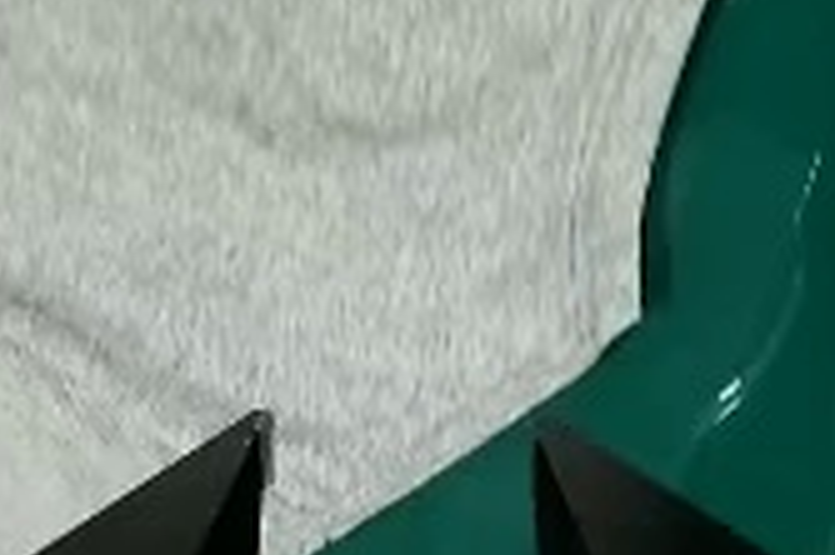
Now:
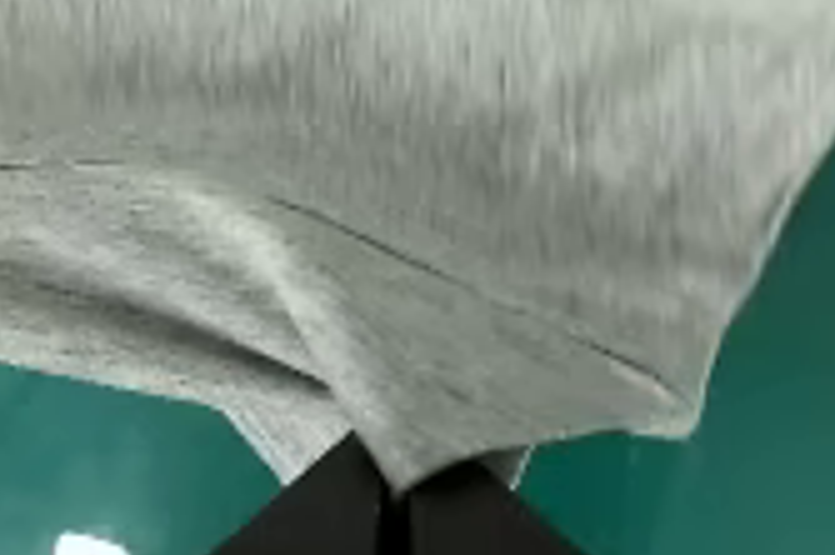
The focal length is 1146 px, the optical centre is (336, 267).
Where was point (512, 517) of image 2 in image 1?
on the gripper
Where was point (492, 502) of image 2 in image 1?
on the gripper
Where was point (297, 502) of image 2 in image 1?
on the gripper
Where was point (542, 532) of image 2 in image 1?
on the gripper
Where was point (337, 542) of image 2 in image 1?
on the gripper
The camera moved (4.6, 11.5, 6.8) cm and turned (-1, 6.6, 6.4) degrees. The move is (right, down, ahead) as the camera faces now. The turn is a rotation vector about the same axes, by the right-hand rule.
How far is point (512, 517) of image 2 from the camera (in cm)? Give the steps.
Same point in image 1: it moves with the camera, so can't triangulate
Depth by eye ≈ 12.5 cm
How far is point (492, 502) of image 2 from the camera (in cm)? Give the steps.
Same point in image 1: it moves with the camera, so can't triangulate
Depth by eye ≈ 12.9 cm
